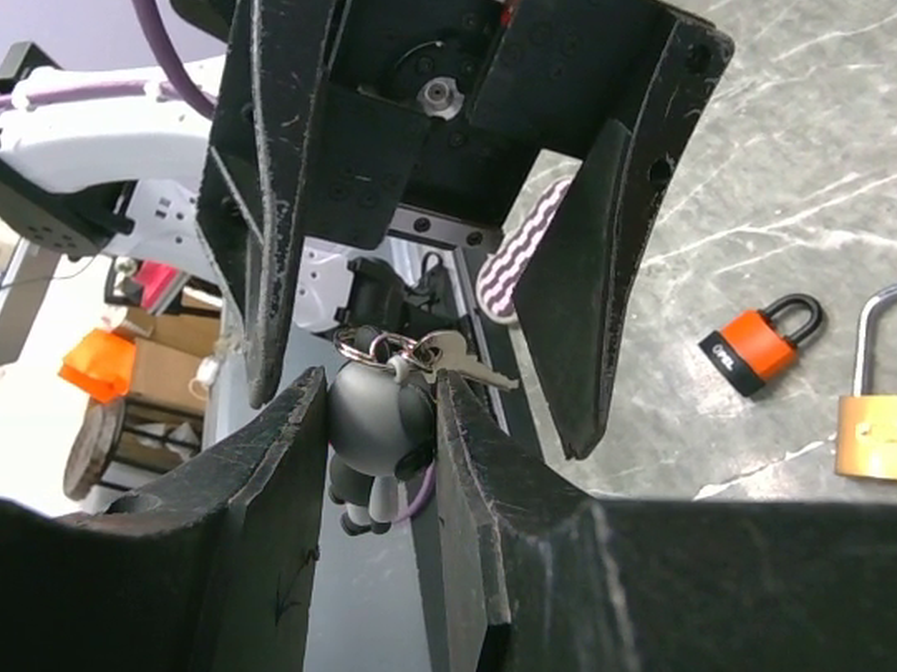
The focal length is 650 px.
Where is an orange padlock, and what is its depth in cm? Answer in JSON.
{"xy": [750, 352], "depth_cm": 41.3}
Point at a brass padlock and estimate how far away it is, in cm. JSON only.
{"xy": [879, 427], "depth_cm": 34.9}
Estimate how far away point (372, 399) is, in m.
0.13
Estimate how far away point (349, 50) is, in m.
0.18
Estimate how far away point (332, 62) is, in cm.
18.0
